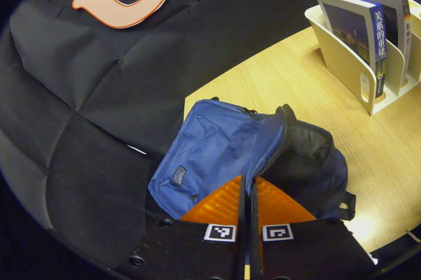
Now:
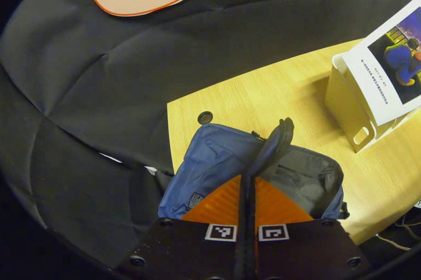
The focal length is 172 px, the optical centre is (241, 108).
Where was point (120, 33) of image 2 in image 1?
[126, 41]
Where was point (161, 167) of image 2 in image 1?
hidden
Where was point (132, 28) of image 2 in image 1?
[136, 35]
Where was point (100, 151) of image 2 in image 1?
[127, 142]
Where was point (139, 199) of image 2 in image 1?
hidden
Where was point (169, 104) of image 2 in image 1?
[187, 98]
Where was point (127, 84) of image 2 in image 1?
[143, 81]
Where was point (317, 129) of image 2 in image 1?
[320, 95]
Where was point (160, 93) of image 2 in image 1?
[174, 87]
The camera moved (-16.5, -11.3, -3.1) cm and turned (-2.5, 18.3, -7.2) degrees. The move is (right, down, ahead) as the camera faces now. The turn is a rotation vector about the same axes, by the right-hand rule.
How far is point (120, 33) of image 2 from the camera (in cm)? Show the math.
Same point in image 1: (126, 41)
Lens distortion: too large to triangulate
Estimated depth ~ 33.9 cm
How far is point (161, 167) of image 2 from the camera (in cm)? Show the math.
Same point in image 1: hidden, so can't triangulate
Estimated depth ~ 79.9 cm
